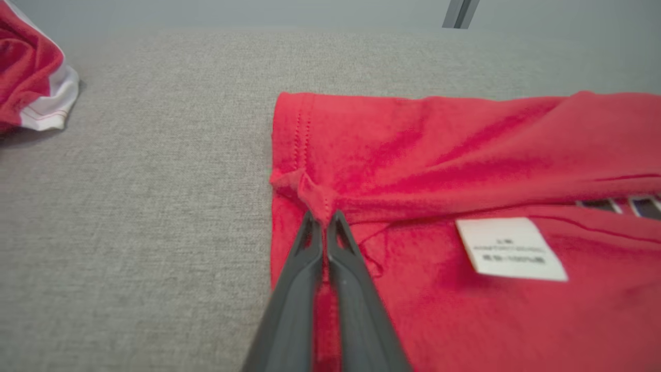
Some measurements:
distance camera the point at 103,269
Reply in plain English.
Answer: I'd say 9.7 cm.
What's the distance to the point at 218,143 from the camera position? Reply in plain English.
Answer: Close to 13.8 cm.
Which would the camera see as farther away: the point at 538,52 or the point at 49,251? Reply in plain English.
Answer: The point at 538,52 is deeper.
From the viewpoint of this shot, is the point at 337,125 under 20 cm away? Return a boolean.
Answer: True
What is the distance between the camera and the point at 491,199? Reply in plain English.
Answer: That's 11.3 cm.
